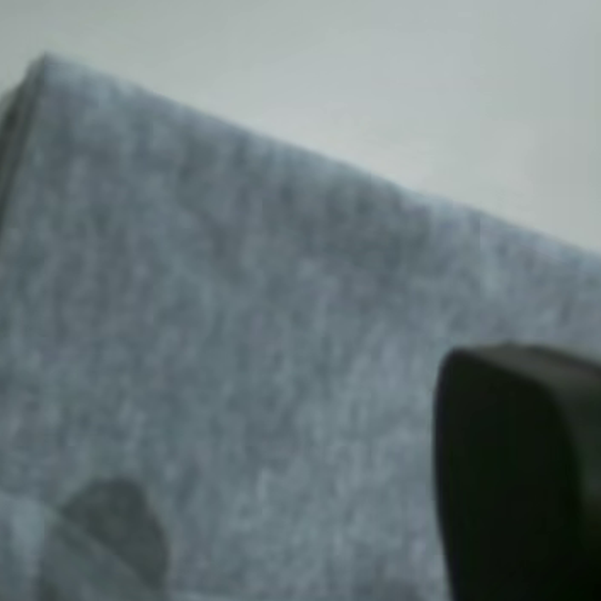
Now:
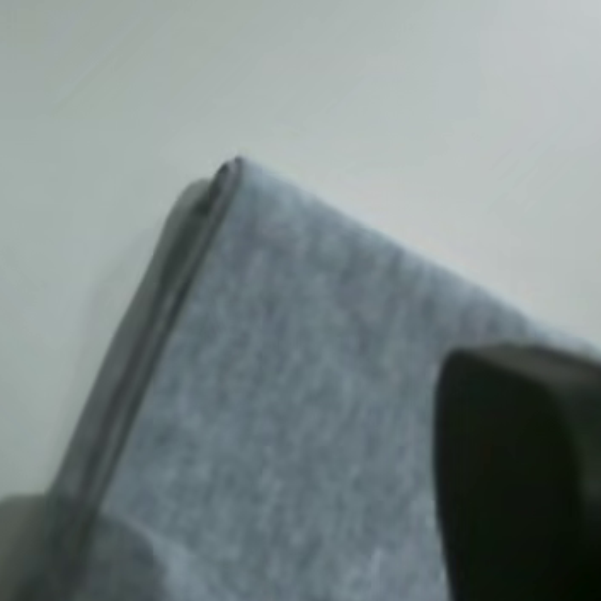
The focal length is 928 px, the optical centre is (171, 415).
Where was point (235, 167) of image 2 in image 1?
[40, 67]
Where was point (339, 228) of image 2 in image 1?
[169, 119]
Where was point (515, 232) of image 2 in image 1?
[378, 94]
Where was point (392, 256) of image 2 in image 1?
[236, 142]
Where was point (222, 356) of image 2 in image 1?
[55, 284]
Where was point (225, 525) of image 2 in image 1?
[84, 470]
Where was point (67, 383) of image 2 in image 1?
out of view
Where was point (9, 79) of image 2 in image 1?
out of view
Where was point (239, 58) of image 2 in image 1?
out of view
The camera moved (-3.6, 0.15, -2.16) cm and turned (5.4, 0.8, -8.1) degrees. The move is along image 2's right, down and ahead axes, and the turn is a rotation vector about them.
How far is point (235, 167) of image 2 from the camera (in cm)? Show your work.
In image 1: (40, 67)
Lens distortion: small
With the camera's turn undone = (40, 67) rotated by (-5.4, -0.8, 8.1) degrees = (74, 148)
Shift in x = 74 - 235 = -161 px
Pixels from centre = 74 - 171 = -97 px
Depth = (focal length * move right - pixels from centre * move ahead) / shift = (928 * (-3.6) - (-97) * (-2.16)) / (-161) = (-3340.8 - 209.52) / (-161) = -3550.32 / (-161) = 22.1 cm
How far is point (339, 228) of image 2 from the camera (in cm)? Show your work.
In image 1: (169, 119)
Lens distortion: small
With the camera's turn undone = (169, 119) rotated by (-5.4, -0.8, 8.1) degrees = (191, 214)
Shift in x = 191 - 339 = -148 px
Pixels from centre = 191 - 171 = 20 px
Depth = (focal length * move right - pixels from centre * move ahead) / shift = (928 * (-3.6) - 20 * (-2.16)) / (-148) = (-3340.8 - (-43.2)) / (-148) = -3297.6 / (-148) = 22.3 cm
